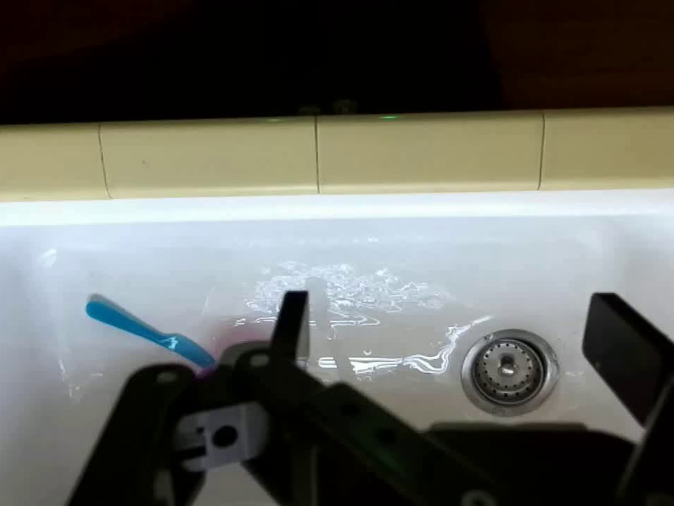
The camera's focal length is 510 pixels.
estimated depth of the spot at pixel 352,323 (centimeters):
59.3
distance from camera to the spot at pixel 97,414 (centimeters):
63.4
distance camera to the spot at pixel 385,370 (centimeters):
60.7
